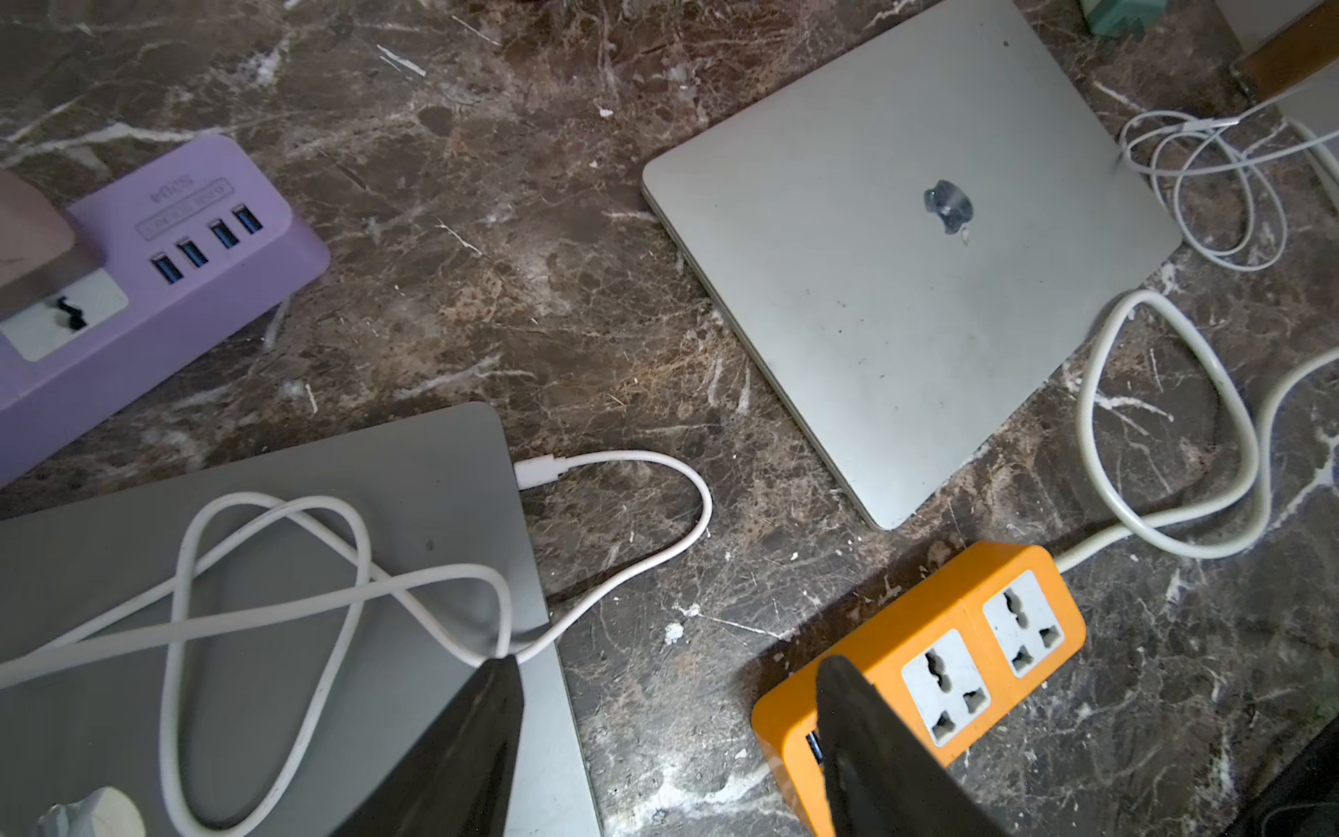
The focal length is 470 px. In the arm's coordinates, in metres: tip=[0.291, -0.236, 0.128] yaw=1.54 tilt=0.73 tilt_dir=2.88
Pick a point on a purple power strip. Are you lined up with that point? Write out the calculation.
Purple power strip: at (238, 282)
Where the gripper would land, going straight down: (610, 603)
Error right in the image ≈ -0.150 m
Error up in the image ≈ 0.117 m
Image right, in the arm's axes = (cos(yaw), sin(yaw)) = (cos(1.54), sin(1.54)) = (0.031, 1.000)
Image up, in the arm's axes = (-sin(yaw), cos(yaw)) = (-1.000, 0.031)
Move = error right * image right + error up * image up = -0.150 * (0.031, 1.000) + 0.117 * (-1.000, 0.031) = (-0.122, -0.146) m
Goal = tip + move = (0.291, -0.236) + (-0.122, -0.146) = (0.169, -0.382) m
Distance to move = sqrt((-0.122)^2 + (-0.146)^2) = 0.190 m
Lined up (within 0.02 m)? 0.190 >= 0.02, so no
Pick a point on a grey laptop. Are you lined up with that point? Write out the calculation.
Grey laptop: at (406, 464)
Where the gripper would land, going straight down: (610, 603)
Error right in the image ≈ -0.086 m
Error up in the image ≈ 0.054 m
Image right, in the arm's axes = (cos(yaw), sin(yaw)) = (cos(1.54), sin(1.54)) = (0.031, 1.000)
Image up, in the arm's axes = (-sin(yaw), cos(yaw)) = (-1.000, 0.031)
Move = error right * image right + error up * image up = -0.086 * (0.031, 1.000) + 0.054 * (-1.000, 0.031) = (-0.057, -0.084) m
Goal = tip + move = (0.291, -0.236) + (-0.057, -0.084) = (0.234, -0.320) m
Distance to move = sqrt((-0.057)^2 + (-0.084)^2) = 0.102 m
Lined up (within 0.02 m)? 0.102 >= 0.02, so no
